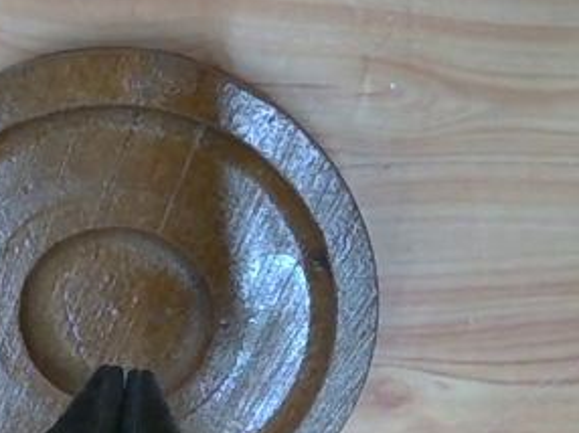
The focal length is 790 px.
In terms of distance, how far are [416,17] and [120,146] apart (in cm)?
6.3

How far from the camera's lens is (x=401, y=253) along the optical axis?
0.574ft

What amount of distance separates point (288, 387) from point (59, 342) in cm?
5.0

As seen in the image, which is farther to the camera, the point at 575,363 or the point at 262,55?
the point at 575,363

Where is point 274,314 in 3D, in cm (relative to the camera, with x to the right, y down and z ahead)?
(-0.3, 2.0, 16.5)

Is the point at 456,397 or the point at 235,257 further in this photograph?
the point at 456,397

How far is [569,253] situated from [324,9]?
75 mm

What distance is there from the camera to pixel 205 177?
155 mm

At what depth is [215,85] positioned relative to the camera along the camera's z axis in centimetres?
15.0

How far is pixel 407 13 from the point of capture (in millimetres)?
162

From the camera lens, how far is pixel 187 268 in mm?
161

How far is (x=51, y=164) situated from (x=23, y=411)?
0.181 feet

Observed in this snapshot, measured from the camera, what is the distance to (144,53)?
0.147 metres

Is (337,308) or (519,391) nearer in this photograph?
(337,308)

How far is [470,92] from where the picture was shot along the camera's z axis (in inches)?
6.62

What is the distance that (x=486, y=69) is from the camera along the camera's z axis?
0.549 ft

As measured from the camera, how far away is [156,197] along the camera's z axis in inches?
6.11

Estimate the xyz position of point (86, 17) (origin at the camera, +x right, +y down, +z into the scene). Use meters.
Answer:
(-0.039, -0.039, 0.152)

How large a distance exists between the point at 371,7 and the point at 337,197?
37 millimetres

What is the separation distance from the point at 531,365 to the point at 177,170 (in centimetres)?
9.3

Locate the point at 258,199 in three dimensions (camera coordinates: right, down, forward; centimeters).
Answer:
(-0.6, -0.3, 15.8)
